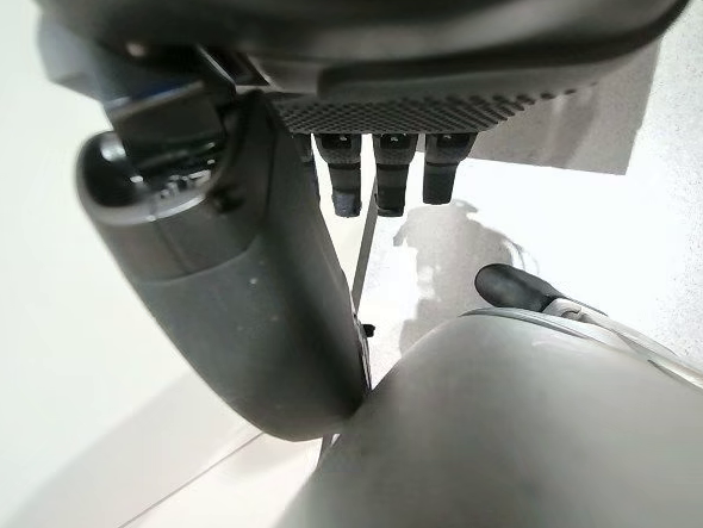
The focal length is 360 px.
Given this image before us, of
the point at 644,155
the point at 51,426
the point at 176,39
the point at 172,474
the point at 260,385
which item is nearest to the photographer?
the point at 176,39

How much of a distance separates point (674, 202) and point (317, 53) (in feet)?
2.324

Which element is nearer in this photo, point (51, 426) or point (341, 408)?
point (341, 408)

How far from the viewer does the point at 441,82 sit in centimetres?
6.5

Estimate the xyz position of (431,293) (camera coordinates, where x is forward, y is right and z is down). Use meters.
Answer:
(0.663, 0.148, 0.056)

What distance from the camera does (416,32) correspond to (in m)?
0.054

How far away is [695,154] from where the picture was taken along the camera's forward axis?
1.773 ft

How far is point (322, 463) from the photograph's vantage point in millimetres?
85

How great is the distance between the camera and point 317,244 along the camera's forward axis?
6.8 cm

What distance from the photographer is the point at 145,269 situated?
0.181 ft

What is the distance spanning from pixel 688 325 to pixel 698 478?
2.112 ft

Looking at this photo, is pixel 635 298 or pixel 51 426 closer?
pixel 51 426

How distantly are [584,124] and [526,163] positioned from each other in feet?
0.340

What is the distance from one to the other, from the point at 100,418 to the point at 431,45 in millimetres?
313

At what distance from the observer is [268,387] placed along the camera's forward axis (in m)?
0.072

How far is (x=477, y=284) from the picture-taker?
63.7cm

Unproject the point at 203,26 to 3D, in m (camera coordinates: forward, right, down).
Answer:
(0.050, -0.020, -0.032)

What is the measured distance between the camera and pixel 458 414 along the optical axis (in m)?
0.084

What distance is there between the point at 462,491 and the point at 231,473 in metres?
0.410

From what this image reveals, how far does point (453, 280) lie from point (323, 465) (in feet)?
1.961

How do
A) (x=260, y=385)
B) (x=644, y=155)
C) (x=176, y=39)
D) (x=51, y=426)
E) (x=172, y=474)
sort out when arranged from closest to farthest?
(x=176, y=39), (x=260, y=385), (x=51, y=426), (x=172, y=474), (x=644, y=155)

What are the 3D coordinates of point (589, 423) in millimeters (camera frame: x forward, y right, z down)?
(86, 58, 39)

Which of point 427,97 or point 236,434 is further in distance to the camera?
point 236,434
